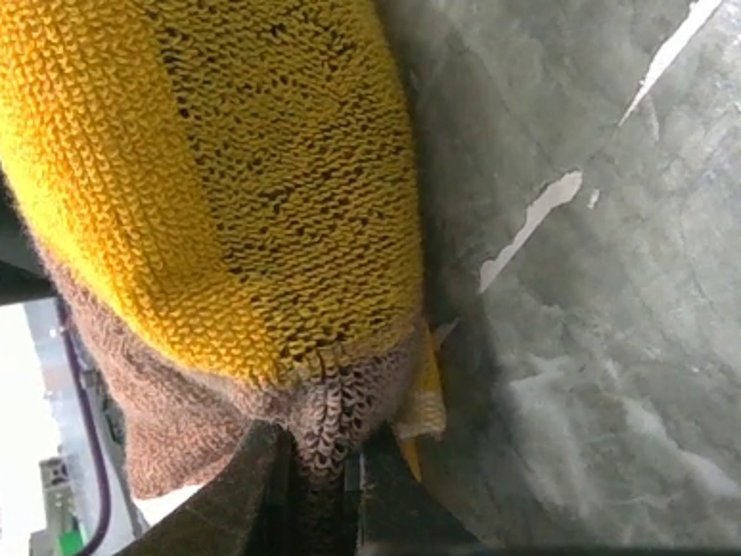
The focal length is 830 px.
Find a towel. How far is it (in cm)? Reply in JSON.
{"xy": [165, 23], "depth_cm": 10.1}
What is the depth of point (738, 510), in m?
0.096
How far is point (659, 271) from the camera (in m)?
0.099
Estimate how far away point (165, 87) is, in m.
0.103
